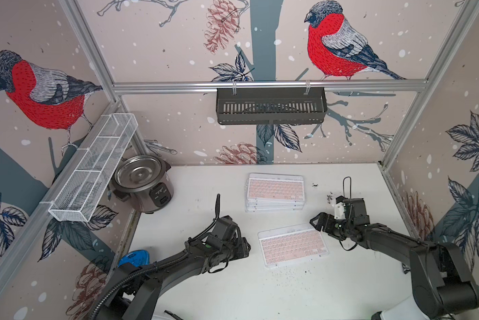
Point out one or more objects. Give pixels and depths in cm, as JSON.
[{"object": "middle yellow keyboard", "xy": [276, 207], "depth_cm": 105.8}, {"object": "black hanging basket", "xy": [234, 106], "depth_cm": 95.7}, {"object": "white wire mesh shelf", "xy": [88, 175], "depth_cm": 77.3}, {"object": "silver rice cooker", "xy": [143, 181], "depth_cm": 100.6}]
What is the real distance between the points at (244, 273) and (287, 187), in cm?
41.4
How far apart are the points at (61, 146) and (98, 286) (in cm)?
49.5
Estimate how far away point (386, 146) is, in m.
1.20
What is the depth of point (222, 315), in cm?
80.5
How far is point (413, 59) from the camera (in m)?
0.90
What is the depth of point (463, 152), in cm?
76.5
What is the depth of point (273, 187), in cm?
109.6
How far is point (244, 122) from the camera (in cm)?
92.6
